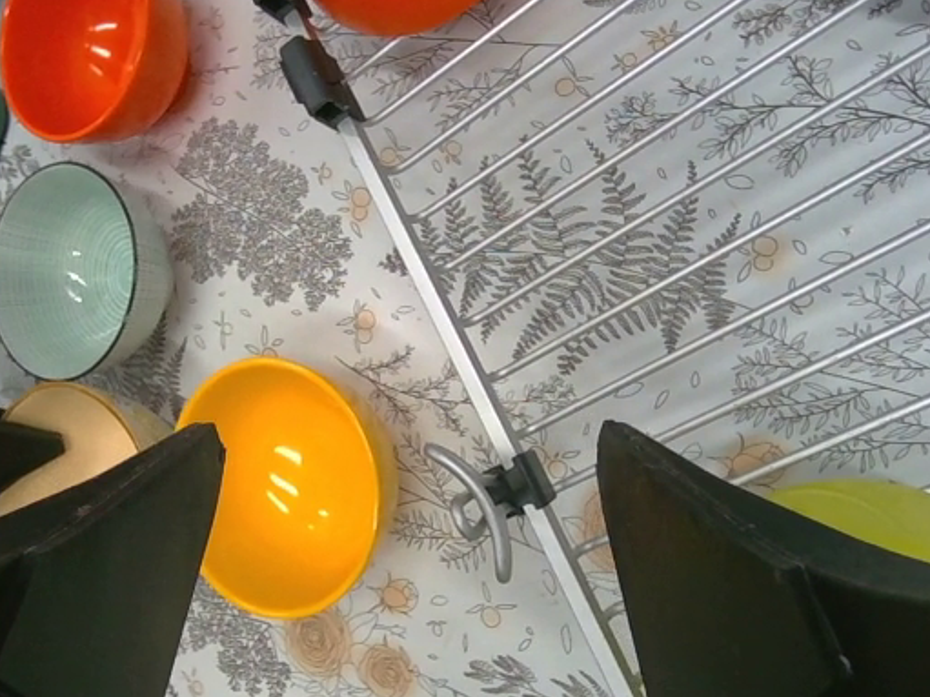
If the patterned bowl @ 79,259 gets towed away from the middle of the image, which side goes first, left or right? -> left
For a person standing where the camera is and facing the same way, which hand, left or right, is farther from the yellow-orange bowl @ 310,468? -> right
Which side edge of the image, right or left, would the yellow-orange bowl @ 310,468 reach if pushed sideways along the longest route out? -> right
